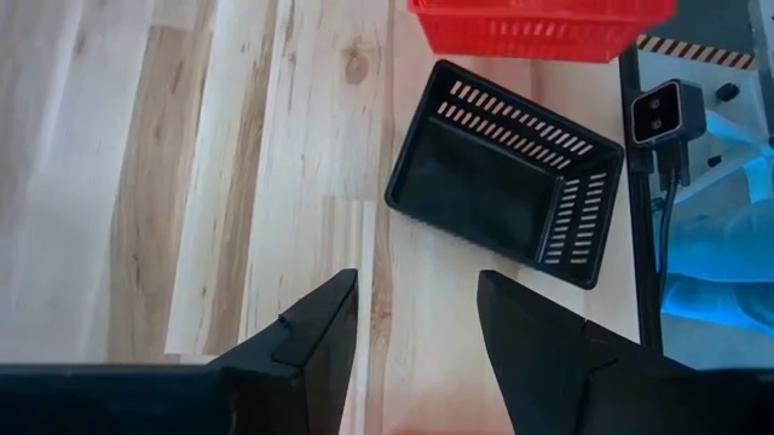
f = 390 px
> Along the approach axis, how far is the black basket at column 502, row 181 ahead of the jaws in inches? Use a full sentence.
The along-axis distance from the fingertips to the black basket at column 502, row 181 works out to 8.7 inches.
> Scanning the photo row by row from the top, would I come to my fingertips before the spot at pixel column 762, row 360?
Yes.
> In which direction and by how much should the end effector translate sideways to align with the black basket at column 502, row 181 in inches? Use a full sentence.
Centering the tool tip on the black basket at column 502, row 181 calls for a sideways translation of 3.2 inches to the right.
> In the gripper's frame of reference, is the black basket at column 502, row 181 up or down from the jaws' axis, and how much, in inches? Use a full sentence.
The up/down move of the end effector in its own frame that lines it up with the black basket at column 502, row 181 is 1.0 inches down.
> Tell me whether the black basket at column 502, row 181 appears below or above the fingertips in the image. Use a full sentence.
The black basket at column 502, row 181 appears above the fingertips in the image.
